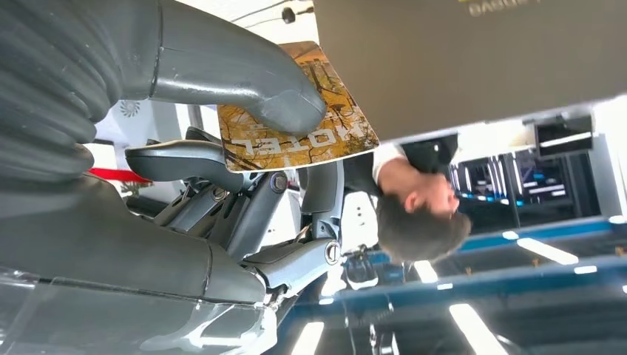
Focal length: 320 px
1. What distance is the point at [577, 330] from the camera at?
294.1cm
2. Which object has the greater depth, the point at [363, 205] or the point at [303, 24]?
the point at [363, 205]
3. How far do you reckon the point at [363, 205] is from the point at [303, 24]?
163.4cm
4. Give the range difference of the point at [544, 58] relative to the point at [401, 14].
-4.5cm
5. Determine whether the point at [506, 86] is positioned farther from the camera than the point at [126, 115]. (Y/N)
N
